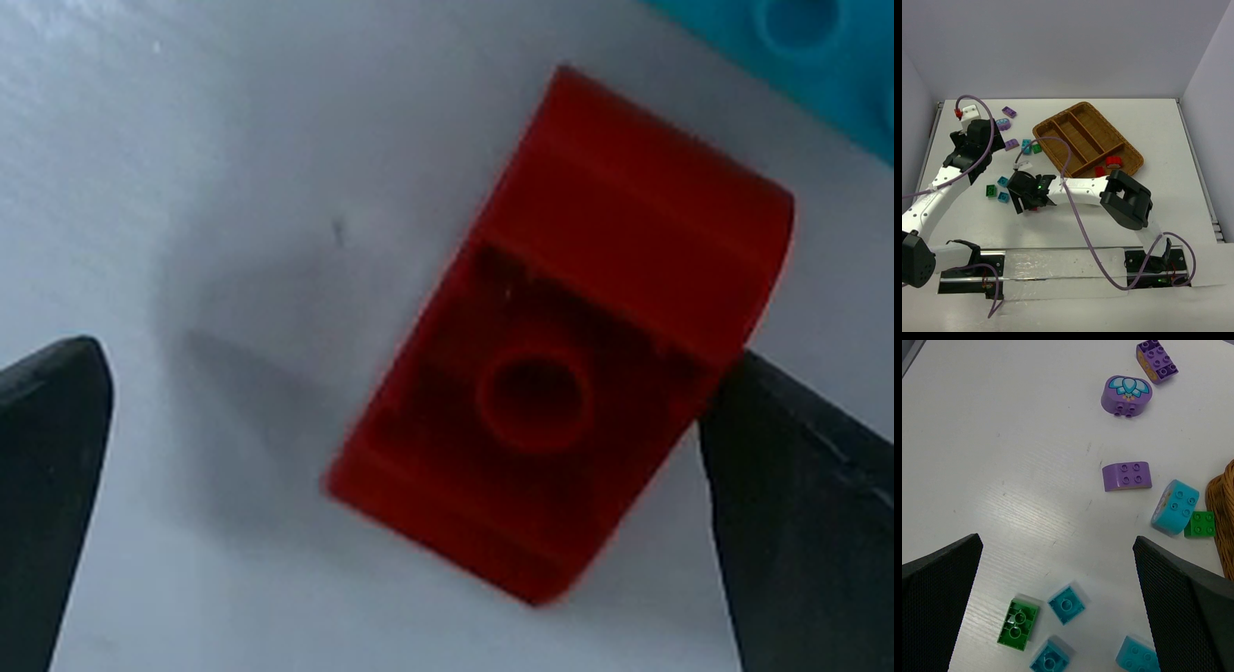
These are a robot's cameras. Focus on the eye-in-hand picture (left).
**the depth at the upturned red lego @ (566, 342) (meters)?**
Its depth is about 0.138 meters.

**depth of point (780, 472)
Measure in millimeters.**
The camera is 117 millimeters from point (780, 472).

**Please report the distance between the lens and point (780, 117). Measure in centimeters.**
About 14.1 centimeters from the camera.

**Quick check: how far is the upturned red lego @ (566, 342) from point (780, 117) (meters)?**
I'd say 0.036 meters.

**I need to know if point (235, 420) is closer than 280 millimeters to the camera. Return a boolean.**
true

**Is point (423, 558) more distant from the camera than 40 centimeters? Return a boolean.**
false

